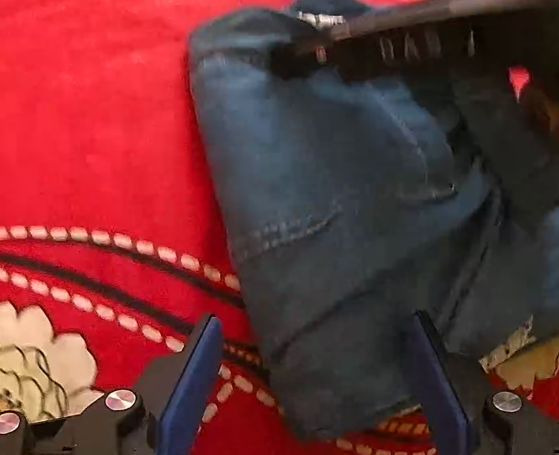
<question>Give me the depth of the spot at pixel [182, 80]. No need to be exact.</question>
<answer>19 cm</answer>
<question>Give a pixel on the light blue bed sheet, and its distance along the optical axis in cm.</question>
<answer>I can't see the light blue bed sheet here.</answer>
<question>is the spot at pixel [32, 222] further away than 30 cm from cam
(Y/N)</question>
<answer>N</answer>
